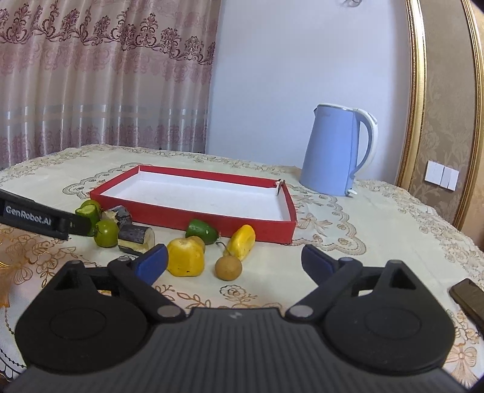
For the green tomato seen at column 106, row 229 versus the blue kettle in the camera frame, the vertical direction is down.
Moving the green tomato seen at column 106, row 229 over to the yellow fruit seen at column 229, row 265 requires a horizontal shift in the frame to the right.
versus the blue kettle, the yellow fruit seen at column 229, row 265 in camera depth: closer
The blue kettle is the target; the vertical direction the yellow fruit seen at column 229, row 265 needs to travel in the image is up.
the green tomato seen at column 106, row 229 is the destination; in depth from the camera, the blue kettle goes closer
In the image, the yellow fruit seen at column 229, row 265 is, relative to the blue kettle, on the left.
